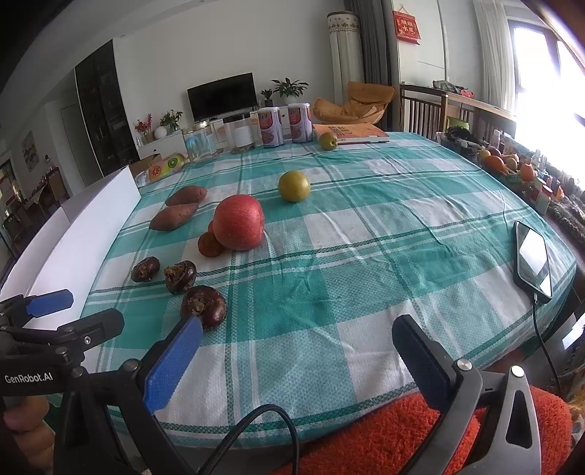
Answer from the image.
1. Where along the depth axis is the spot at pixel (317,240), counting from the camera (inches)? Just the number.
10.9
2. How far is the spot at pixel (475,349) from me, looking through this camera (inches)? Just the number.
5.6
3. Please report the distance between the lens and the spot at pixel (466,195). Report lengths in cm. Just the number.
33.0
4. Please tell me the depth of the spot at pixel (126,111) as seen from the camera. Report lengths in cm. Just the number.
193.3
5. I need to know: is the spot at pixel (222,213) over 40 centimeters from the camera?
No.
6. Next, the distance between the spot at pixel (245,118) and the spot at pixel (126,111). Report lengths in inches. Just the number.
116.4
